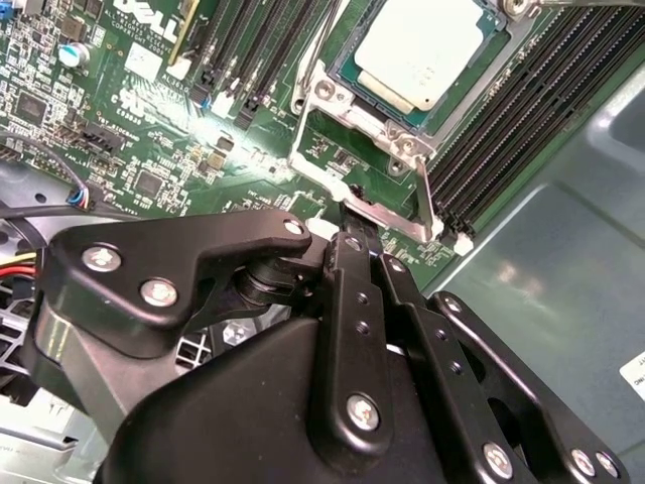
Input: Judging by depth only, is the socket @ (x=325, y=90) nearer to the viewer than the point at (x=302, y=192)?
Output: yes
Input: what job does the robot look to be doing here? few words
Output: Working the CPU socket lever on a motherboard
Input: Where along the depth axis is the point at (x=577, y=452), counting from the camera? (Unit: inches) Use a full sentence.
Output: By my estimate, the point at (x=577, y=452) is 3.2 in from the camera.
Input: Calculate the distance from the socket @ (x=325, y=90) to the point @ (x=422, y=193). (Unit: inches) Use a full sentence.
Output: As the crow flies, the socket @ (x=325, y=90) to the point @ (x=422, y=193) is 2.7 in.
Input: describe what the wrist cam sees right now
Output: A black multi-fingered gripper reaches up from the bottom of the frame over a green circuit board inside a metal chassis. Its fingertips are at a metal lever next to a processor with a pale metal lid, and there are long dark memory slots on both sides. Some cables, including red and yellow ones, are at the left edge.
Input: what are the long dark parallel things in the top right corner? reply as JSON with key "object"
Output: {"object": "memory slots"}
